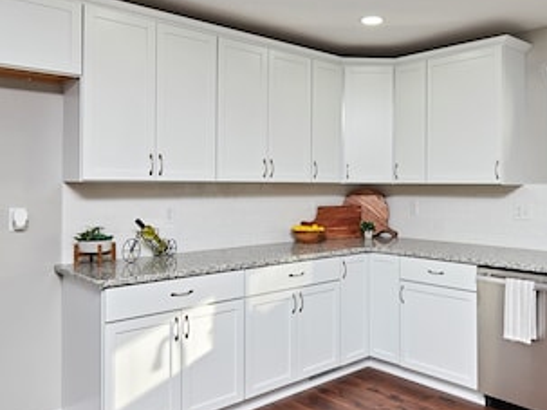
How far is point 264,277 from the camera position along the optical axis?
3261 mm

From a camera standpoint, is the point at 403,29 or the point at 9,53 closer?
the point at 9,53

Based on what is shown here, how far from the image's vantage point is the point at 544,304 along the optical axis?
2745 mm

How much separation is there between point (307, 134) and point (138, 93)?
1267 mm

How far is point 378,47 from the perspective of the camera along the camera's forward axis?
4.16 m

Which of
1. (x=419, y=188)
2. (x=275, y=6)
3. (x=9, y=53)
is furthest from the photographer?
(x=419, y=188)

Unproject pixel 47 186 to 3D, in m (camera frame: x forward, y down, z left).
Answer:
(3.15, -0.11, 1.18)

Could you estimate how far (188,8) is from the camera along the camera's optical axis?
3.33m

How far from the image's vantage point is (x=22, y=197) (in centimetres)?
308

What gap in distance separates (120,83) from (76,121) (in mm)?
296

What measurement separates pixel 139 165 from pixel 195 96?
541 mm

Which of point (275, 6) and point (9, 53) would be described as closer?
point (9, 53)

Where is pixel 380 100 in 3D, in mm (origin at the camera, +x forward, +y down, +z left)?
(4063, -810, -830)

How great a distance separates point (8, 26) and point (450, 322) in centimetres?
285

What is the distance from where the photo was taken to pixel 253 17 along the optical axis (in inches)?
135

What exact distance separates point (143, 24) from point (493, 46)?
7.04ft

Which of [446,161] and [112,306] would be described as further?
[446,161]

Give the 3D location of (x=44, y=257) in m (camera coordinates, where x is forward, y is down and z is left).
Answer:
(3.17, 0.27, 1.20)

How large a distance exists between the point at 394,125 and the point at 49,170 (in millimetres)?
2322

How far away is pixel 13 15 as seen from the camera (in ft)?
8.89

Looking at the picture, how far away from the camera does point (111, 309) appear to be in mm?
2719

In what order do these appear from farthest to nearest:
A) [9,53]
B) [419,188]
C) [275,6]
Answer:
[419,188], [275,6], [9,53]

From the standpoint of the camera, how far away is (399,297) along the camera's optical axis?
142 inches
